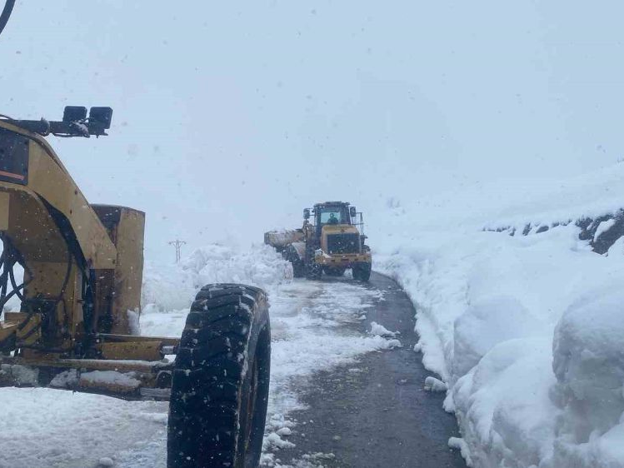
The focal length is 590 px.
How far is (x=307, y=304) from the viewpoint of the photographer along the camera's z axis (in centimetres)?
1205

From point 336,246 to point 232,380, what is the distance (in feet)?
51.9

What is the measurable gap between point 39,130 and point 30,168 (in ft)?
0.73

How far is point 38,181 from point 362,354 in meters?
5.29

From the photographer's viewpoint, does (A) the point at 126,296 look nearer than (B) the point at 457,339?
Yes

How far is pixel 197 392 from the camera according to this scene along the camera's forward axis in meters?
2.89

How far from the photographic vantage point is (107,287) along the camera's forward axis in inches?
155

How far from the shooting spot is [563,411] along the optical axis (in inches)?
120

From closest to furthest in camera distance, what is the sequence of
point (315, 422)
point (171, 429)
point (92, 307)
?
1. point (171, 429)
2. point (92, 307)
3. point (315, 422)

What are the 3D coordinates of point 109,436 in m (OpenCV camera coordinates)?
(-1.52, 1.53, 4.47)

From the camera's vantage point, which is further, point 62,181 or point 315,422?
point 315,422

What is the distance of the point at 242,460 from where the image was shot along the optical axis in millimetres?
3285

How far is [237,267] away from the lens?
49.4 feet

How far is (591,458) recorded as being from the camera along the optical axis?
2.49 metres

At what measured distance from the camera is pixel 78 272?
141 inches

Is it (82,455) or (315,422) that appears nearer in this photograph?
(82,455)

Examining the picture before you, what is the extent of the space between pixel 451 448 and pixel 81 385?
274 cm

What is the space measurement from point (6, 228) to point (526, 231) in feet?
61.1

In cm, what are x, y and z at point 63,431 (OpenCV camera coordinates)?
(-187, 149, 448)

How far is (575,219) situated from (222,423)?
13920 mm

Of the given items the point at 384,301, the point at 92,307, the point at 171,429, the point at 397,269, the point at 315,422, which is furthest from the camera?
the point at 397,269

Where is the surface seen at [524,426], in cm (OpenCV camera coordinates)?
(120, 109, 334)

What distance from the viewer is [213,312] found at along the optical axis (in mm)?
3209
